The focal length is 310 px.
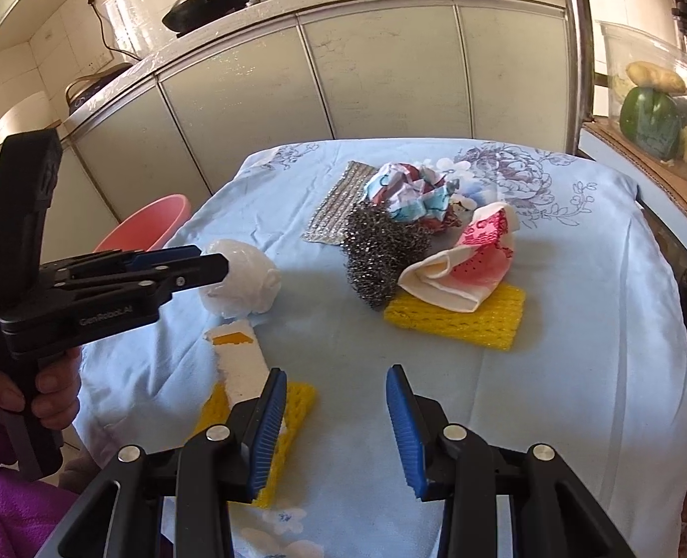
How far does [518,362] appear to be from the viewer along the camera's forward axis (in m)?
0.15

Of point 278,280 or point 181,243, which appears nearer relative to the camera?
point 278,280

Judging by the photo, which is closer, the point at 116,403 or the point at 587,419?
the point at 587,419

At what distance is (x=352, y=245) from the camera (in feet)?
0.64

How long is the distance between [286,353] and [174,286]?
0.277 feet

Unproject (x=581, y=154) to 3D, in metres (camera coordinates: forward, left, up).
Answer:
(0.325, -0.349, 0.188)

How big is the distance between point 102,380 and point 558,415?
345mm

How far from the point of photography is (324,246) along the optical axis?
266 mm

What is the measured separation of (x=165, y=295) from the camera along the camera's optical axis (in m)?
0.14

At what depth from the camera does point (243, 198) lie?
1.231 feet

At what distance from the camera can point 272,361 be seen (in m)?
0.19

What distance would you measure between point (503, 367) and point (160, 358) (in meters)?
0.25

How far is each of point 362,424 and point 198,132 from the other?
0.85m

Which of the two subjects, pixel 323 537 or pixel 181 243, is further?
pixel 181 243

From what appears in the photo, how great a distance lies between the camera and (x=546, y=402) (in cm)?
13.1

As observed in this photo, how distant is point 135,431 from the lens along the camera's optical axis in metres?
0.16

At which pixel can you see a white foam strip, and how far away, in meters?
(239, 365), 0.167 meters

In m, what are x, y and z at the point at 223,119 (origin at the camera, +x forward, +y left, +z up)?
(0.701, 0.317, 0.431)
